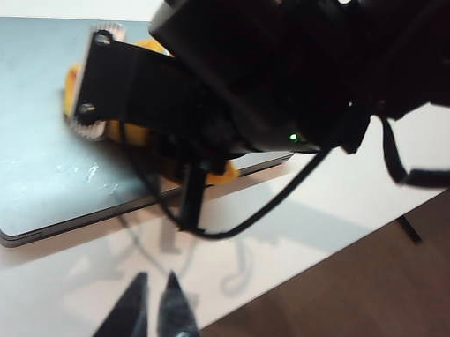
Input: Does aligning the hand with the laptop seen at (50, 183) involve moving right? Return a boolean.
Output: False
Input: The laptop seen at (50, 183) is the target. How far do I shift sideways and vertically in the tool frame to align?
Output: Left: 10.5 centimeters, then down: 10.9 centimeters.
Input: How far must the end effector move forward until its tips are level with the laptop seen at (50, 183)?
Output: About 18.5 centimeters.
